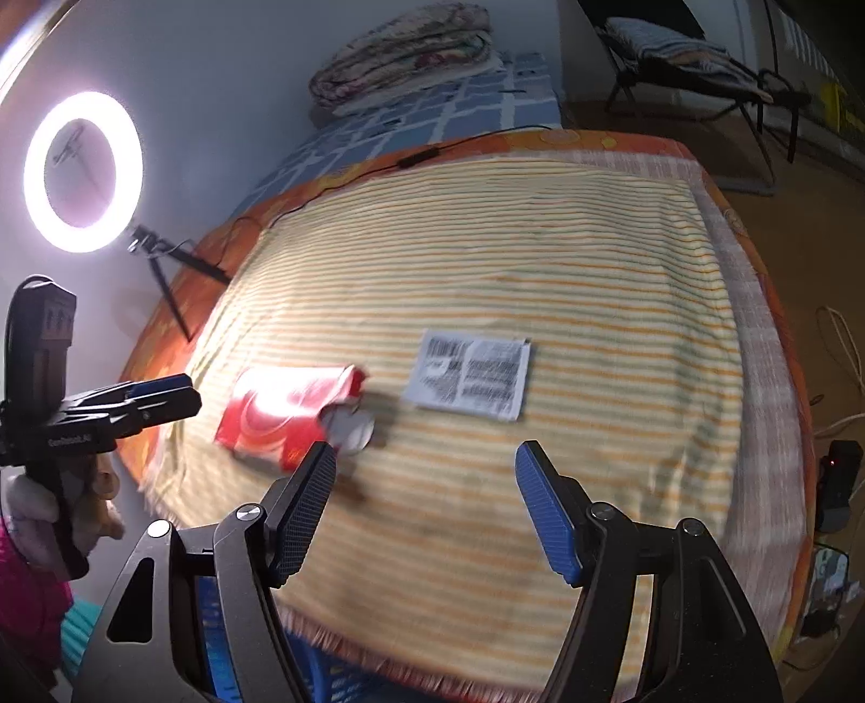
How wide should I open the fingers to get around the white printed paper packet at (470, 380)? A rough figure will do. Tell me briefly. The white printed paper packet at (470, 380) measures 8 centimeters across.
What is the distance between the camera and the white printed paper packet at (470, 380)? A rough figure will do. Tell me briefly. The distance from the camera to the white printed paper packet at (470, 380) is 22 centimeters.
